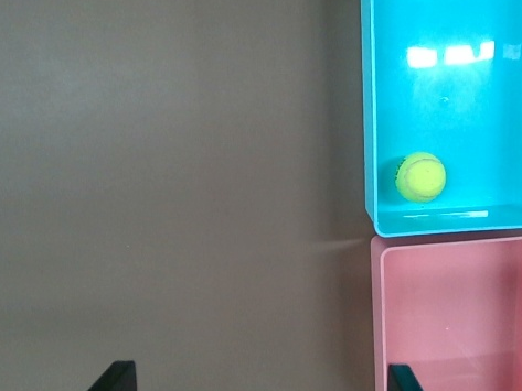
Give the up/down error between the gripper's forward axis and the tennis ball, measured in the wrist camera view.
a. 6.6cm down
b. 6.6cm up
b
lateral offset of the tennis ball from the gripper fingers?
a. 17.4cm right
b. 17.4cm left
a
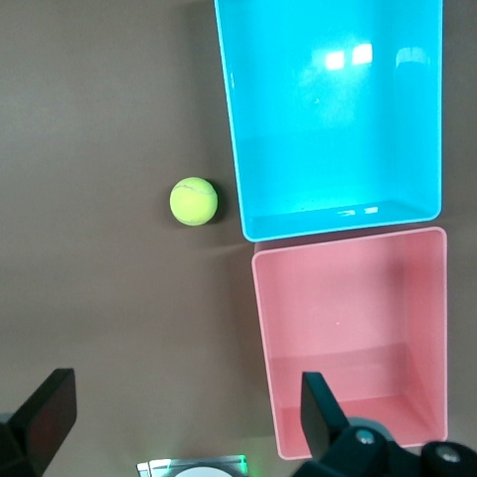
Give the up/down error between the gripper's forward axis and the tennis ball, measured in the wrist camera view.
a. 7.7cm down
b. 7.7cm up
b
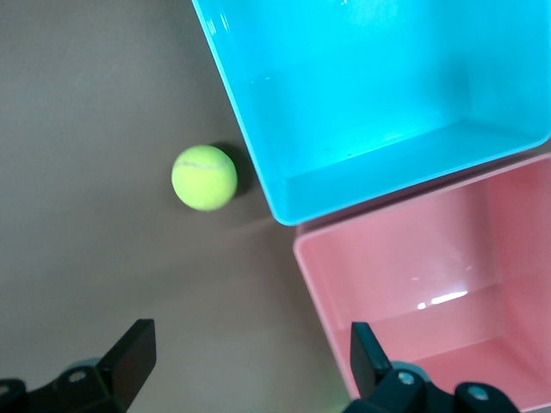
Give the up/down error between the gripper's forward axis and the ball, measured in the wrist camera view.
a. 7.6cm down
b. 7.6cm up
b
